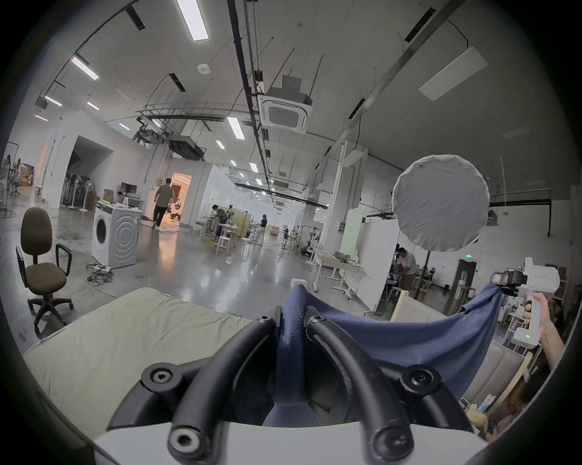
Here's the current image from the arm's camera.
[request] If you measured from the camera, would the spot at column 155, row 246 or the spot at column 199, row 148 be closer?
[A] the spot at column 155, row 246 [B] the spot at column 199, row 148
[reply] [A]
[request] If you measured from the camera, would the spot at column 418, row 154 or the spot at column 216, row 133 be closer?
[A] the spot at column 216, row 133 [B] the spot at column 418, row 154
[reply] [B]
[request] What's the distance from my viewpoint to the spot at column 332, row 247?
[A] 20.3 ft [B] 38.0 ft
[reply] [A]
